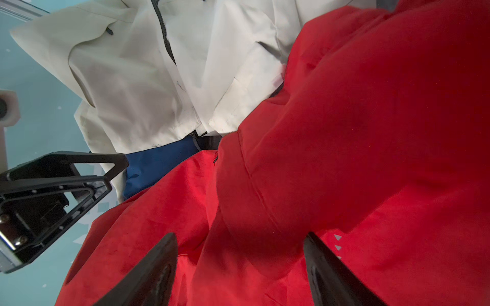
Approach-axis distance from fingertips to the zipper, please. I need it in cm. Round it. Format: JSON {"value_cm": 27}
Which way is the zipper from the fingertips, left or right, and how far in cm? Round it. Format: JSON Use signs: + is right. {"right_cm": -13}
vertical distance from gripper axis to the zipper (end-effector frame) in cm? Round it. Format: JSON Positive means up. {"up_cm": 11}
